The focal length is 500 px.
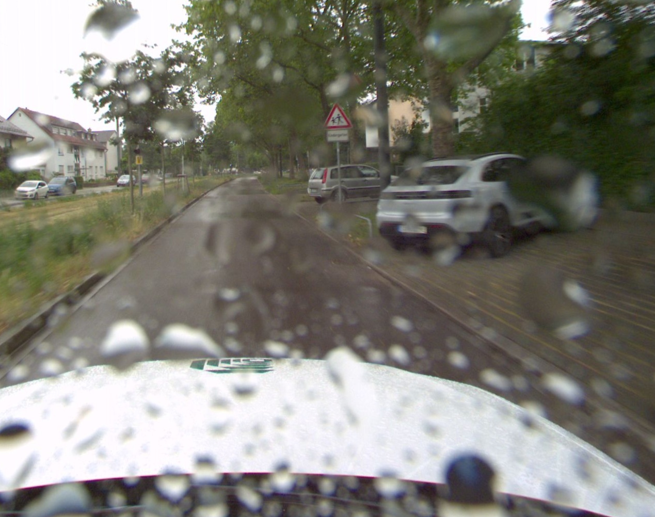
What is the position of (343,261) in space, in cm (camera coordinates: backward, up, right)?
(-906, -3, 18)

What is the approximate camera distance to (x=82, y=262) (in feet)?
22.6

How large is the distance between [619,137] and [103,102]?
43.2 feet

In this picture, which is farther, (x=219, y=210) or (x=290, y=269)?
(x=219, y=210)

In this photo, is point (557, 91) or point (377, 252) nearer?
point (377, 252)

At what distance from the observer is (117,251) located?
334 inches

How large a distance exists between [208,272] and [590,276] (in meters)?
4.98

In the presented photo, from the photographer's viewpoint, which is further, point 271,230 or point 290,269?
point 271,230

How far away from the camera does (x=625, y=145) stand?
43.7ft

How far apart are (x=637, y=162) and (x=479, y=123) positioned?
33.1 feet

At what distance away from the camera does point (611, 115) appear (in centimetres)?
1376

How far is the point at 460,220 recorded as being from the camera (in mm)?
8254

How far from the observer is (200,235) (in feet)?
37.9

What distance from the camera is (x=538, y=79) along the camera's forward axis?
14.4 metres

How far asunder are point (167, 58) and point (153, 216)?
457cm

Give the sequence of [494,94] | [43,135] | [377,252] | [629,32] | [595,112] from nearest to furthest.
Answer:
1. [377,252]
2. [629,32]
3. [595,112]
4. [494,94]
5. [43,135]

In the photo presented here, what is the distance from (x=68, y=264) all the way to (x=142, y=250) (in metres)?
2.57

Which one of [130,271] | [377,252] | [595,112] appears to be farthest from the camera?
[595,112]

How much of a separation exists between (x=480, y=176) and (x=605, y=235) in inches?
114

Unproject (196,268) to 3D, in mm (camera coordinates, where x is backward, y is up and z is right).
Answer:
(-7931, -174, -2150)

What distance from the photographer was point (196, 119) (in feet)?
112

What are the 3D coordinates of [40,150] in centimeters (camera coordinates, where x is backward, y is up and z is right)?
(-5873, 1342, -3794)

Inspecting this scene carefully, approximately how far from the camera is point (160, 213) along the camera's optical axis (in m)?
14.5
